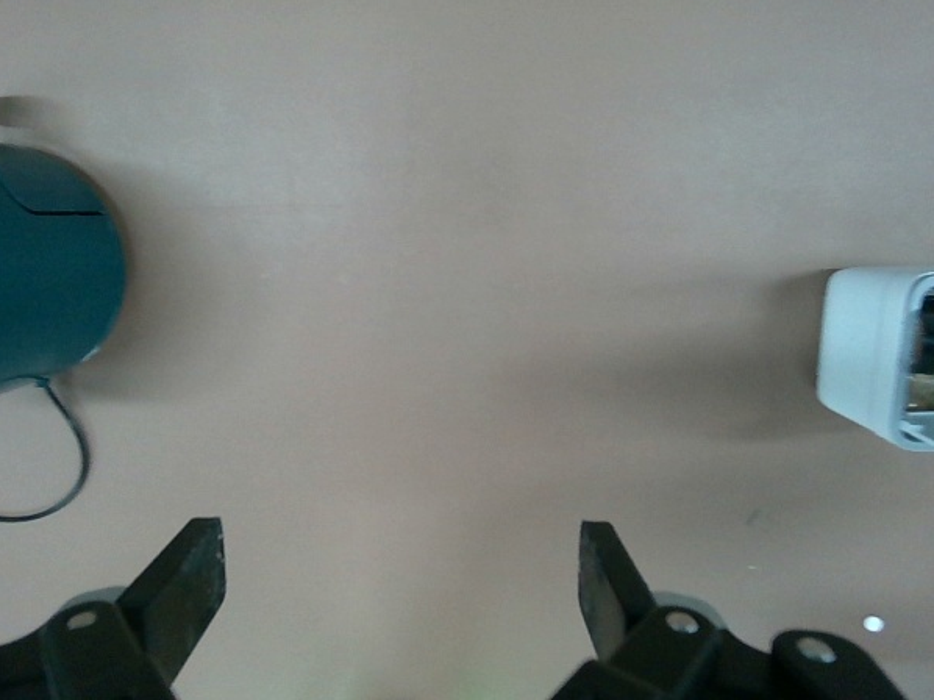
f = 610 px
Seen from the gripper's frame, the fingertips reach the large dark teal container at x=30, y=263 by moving 308 mm to the left, 89 mm up and 311 mm forward.
